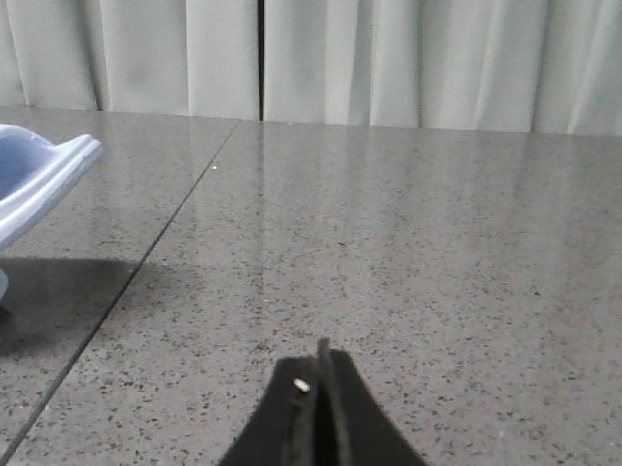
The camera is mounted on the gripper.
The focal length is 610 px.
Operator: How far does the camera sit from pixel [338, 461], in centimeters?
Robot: That's 7.8 centimeters.
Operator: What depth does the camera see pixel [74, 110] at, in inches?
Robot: Approximately 29.0 inches.
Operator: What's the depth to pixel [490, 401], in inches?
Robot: Maybe 10.3 inches.
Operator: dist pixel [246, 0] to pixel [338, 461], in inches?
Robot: I get 26.8 inches.
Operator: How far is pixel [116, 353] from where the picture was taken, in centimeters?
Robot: 28.2 centimeters.
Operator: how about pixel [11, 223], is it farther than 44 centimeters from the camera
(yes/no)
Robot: No.
